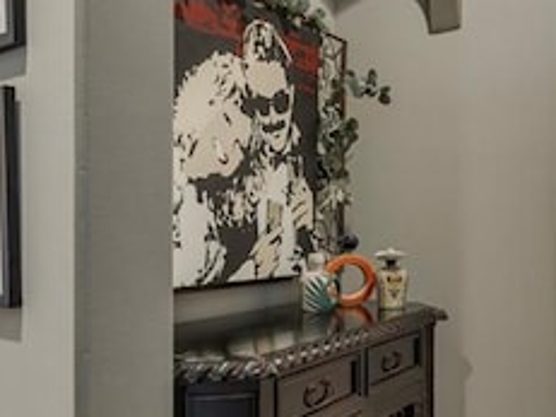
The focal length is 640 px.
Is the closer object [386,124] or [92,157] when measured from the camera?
[92,157]

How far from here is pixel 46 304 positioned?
3.44ft

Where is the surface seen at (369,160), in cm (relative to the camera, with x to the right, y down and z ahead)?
(38, -20, 264)

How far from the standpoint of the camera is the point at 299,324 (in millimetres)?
1891

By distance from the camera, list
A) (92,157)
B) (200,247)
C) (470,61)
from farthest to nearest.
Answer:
1. (470,61)
2. (200,247)
3. (92,157)

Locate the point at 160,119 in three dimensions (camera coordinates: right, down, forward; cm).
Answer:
(-21, -16, 114)

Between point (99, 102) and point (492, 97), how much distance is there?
171 centimetres

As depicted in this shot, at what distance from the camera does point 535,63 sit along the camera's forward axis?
87.9 inches

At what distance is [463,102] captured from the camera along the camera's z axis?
240 cm

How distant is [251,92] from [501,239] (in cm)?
105

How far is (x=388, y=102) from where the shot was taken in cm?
257

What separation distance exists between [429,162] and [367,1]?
0.73m

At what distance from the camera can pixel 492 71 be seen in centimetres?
233

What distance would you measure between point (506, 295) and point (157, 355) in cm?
156

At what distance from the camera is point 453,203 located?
241cm

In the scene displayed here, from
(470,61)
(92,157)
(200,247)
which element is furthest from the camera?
(470,61)

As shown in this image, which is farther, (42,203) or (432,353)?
(432,353)

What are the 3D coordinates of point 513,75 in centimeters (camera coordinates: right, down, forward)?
(85, -47, 228)

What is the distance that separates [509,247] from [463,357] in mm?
458

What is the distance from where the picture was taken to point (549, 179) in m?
2.20

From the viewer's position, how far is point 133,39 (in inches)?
42.7

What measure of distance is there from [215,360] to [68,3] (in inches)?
29.1

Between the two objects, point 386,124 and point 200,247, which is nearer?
point 200,247
